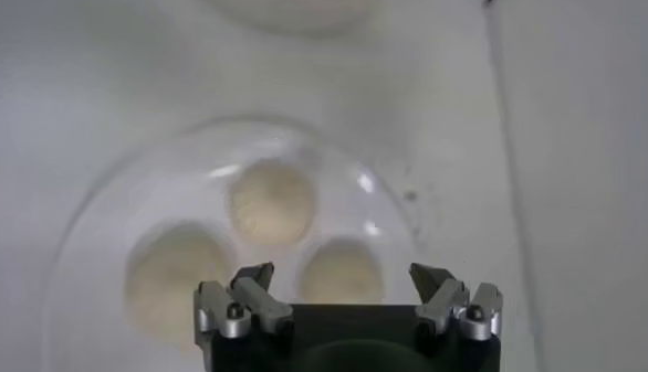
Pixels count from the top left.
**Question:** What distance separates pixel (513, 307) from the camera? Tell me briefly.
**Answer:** The photo places pixel (513, 307) at a depth of 38.3 centimetres.

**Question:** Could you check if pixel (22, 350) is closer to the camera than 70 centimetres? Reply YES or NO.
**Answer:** YES

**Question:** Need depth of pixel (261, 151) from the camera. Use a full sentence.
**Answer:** As far as I can tell, pixel (261, 151) is 33.9 centimetres from the camera.

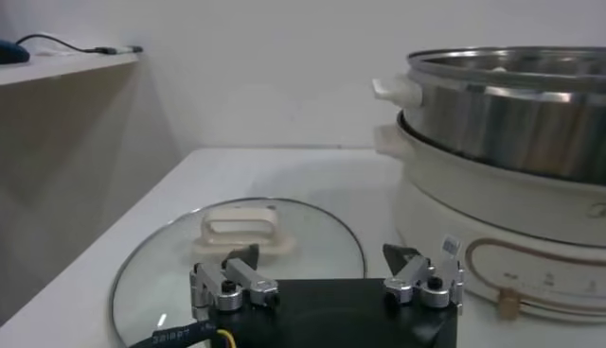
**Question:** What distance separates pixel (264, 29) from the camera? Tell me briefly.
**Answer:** The photo places pixel (264, 29) at a depth of 60.2 centimetres.

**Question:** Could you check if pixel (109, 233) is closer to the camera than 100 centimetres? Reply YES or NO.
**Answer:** YES

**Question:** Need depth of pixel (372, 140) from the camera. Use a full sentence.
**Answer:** As far as I can tell, pixel (372, 140) is 68.4 centimetres from the camera.

